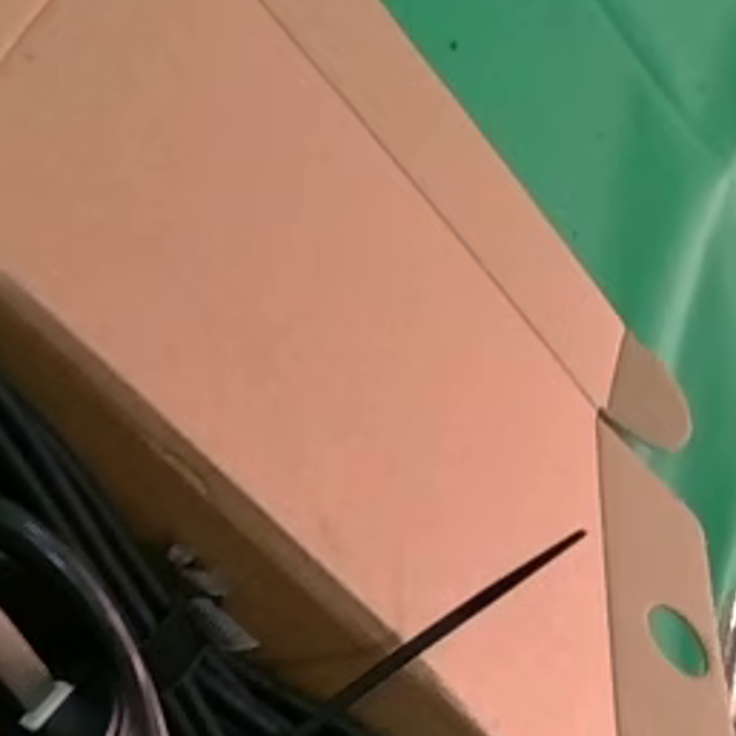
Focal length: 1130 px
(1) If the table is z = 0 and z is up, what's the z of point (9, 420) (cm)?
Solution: 4.0 centimetres
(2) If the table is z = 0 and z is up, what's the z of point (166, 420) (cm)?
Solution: 5.1 centimetres
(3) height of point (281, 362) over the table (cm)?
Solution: 3.8 centimetres
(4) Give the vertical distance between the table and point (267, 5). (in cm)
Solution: 0.0 centimetres
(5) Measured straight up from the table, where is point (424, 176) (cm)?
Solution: 0.0 centimetres
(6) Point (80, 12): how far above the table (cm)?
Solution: 2.6 centimetres
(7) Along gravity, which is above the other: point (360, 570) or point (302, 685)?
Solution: point (360, 570)
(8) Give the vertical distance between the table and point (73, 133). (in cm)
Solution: 3.7 centimetres
